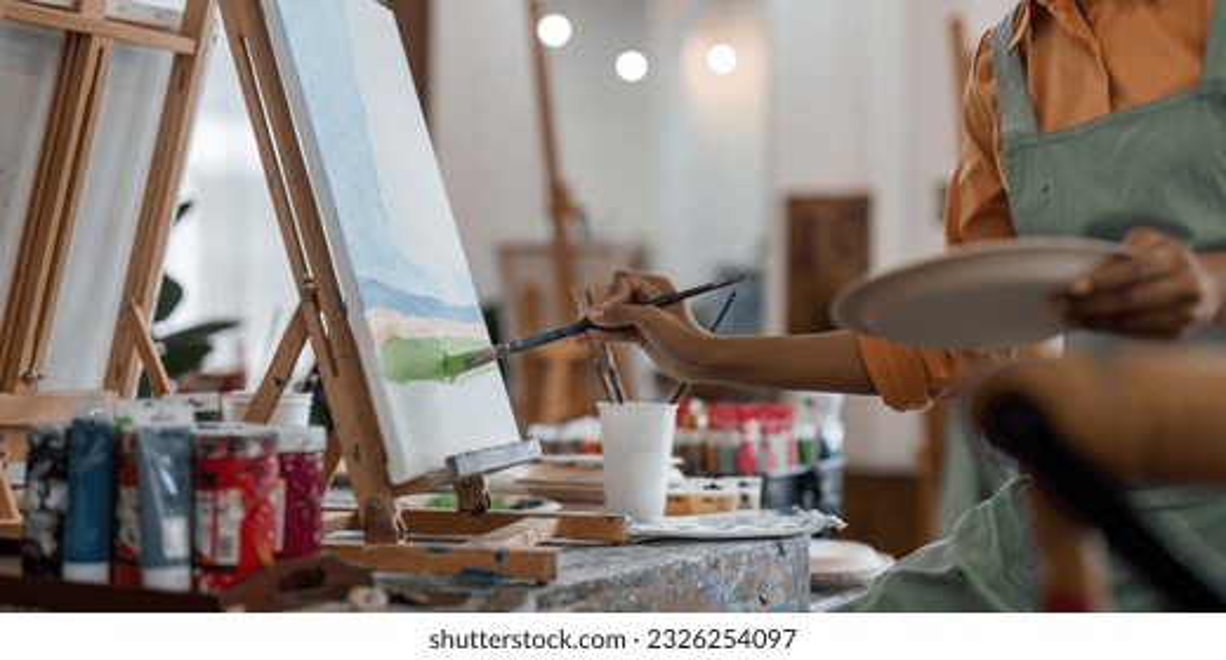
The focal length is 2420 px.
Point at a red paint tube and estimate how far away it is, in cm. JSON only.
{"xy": [232, 505], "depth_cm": 159.5}
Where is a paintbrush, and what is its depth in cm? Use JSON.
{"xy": [559, 333], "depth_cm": 193.7}
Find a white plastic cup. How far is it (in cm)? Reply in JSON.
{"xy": [637, 456], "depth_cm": 204.3}
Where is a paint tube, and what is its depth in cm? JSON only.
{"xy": [163, 493], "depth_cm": 158.7}
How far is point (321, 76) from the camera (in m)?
1.833
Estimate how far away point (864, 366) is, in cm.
194.4
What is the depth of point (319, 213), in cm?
178.7
